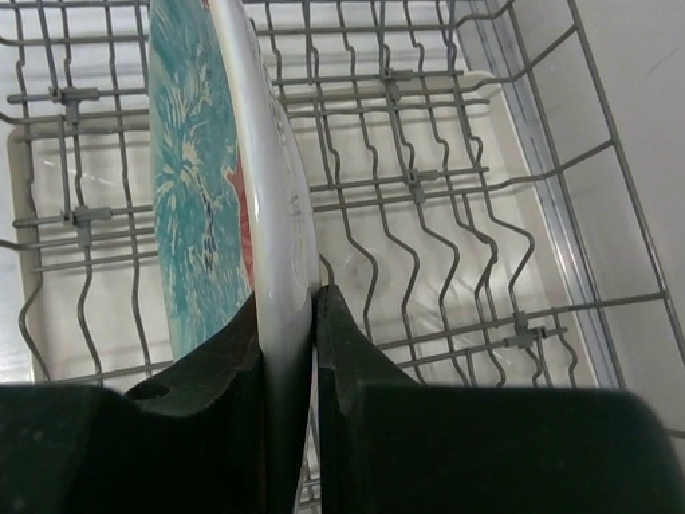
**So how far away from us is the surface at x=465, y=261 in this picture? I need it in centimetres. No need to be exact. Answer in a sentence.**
Seen from the camera, the surface at x=465, y=261 lies at a depth of 40 centimetres.

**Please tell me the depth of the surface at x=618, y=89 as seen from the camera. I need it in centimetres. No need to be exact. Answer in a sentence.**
The estimated depth of the surface at x=618, y=89 from the camera is 45 centimetres.

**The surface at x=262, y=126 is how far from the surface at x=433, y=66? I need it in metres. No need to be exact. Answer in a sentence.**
The direct distance between the surface at x=433, y=66 and the surface at x=262, y=126 works out to 0.35 metres.

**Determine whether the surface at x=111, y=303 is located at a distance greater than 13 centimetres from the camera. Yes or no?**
Yes

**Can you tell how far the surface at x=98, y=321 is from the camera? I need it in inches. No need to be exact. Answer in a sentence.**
Seen from the camera, the surface at x=98, y=321 lies at a depth of 13 inches.

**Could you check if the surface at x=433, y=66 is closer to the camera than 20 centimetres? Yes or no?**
No

